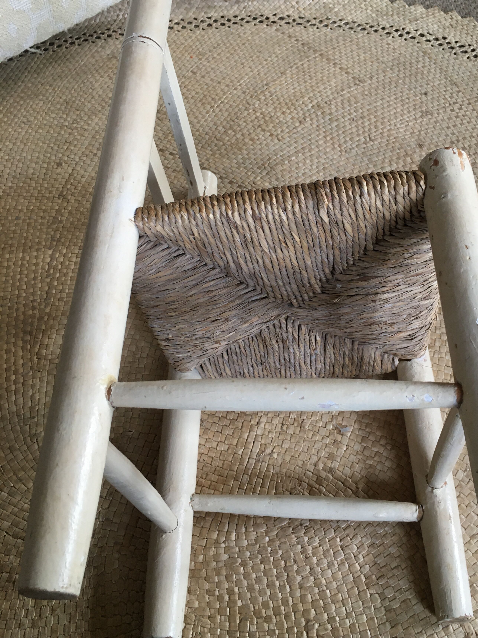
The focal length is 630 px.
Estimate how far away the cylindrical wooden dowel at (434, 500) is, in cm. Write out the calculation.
Edge pixels: (415, 358), (455, 622)
Physical span ≈ 26.5 cm
Span in pixels = √((455 - 415)² + (622 - 358)²) = 267 px
Distance from the camera = focal length × physical span / span in pixels = 630 × 26.5 / 267 = 62.5 cm
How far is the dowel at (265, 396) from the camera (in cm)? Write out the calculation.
Edge pixels: (108, 394), (461, 394)
Physical span ≈ 21.9 cm
Span in pixels = 461 - 108 = 353 px
Distance from the camera = focal length × physical span / span in pixels = 630 × 21.9 / 353 = 39.1 cm
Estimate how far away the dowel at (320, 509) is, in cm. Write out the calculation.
Edge pixels: (190, 503), (422, 510)
Physical span ≈ 22.4 cm
Span in pixels = √((422 - 190)² + (510 - 503)²) = 232 px
Distance from the camera = focal length × physical span / span in pixels = 630 × 22.4 / 232 = 60.8 cm
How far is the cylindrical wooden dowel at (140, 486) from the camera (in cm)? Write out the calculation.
Edge pixels: (105, 458), (175, 528)
Physical span ≈ 7.9 cm
Span in pixels = √((175 - 105)² + (528 - 458)²) = 99 px
Distance from the camera = focal length × physical span / span in pixels = 630 × 7.9 / 99 = 50.3 cm
